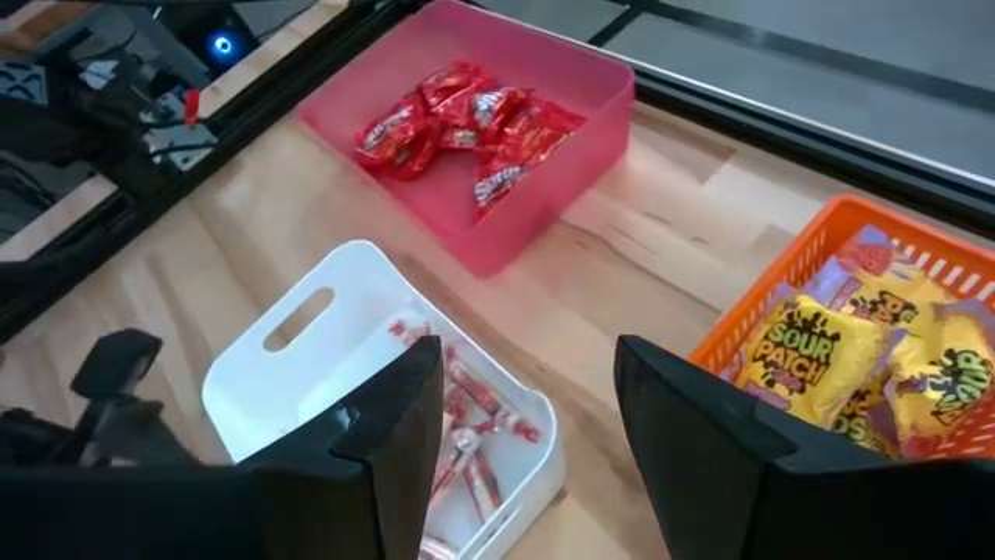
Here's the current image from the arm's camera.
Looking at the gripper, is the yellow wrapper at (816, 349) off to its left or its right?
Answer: Easy: right.
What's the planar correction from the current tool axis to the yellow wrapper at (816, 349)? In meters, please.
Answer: It's 0.137 m right and 0.056 m down in the gripper's frame.
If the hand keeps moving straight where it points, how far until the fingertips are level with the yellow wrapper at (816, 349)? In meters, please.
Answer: The yellow wrapper at (816, 349) is 0.108 m ahead.
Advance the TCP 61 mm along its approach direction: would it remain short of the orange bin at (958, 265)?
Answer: yes
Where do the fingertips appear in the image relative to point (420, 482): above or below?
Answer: The fingertips appear above point (420, 482) in the image.
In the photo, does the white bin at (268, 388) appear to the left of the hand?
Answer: yes
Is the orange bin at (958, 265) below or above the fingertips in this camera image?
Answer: In the camera image, the orange bin at (958, 265) is above the fingertips.
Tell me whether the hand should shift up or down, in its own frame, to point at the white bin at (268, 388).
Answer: To aim directly at the white bin at (268, 388), the end effector must shift, in its own frame, down.
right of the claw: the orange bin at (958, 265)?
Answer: yes
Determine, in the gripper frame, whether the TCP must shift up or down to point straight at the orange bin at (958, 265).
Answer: For pointing at the orange bin at (958, 265), the required vertical shift in the tool frame is down.
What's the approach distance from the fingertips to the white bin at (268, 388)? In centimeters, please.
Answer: Approx. 19.6 cm.
